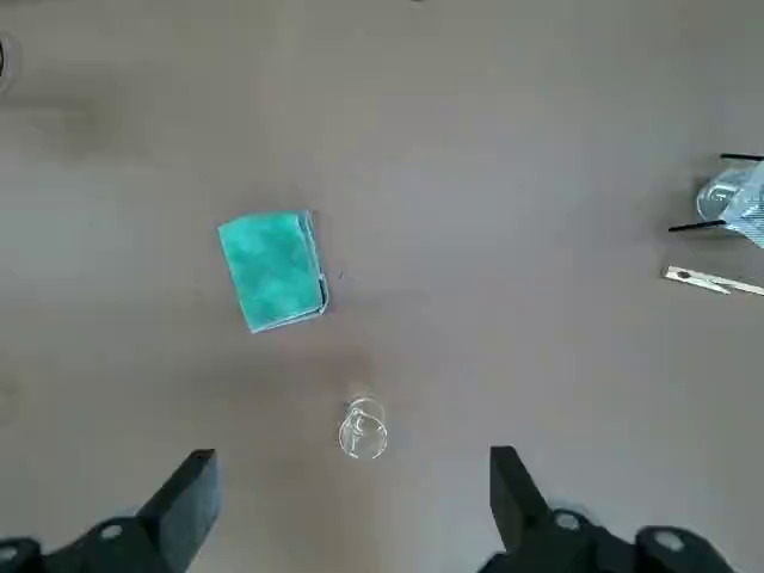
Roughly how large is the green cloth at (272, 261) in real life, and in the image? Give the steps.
Real span ≈ 14.5 cm
Endpoints: (262, 214), (286, 322)
Span in the image = sqrt((286 - 262)^2 + (322 - 214)^2) = 111 px
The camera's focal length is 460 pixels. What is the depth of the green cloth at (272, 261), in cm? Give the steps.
Depth = focal length * real span / span in the image = 460 * 14.5 / 111 = 60.1 cm
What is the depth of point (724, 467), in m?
0.648
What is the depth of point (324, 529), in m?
0.655
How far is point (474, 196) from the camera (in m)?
0.611
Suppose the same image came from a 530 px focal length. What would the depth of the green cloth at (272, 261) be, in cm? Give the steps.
Depth = focal length * real span / span in the image = 530 * 14.5 / 111 = 69.2 cm
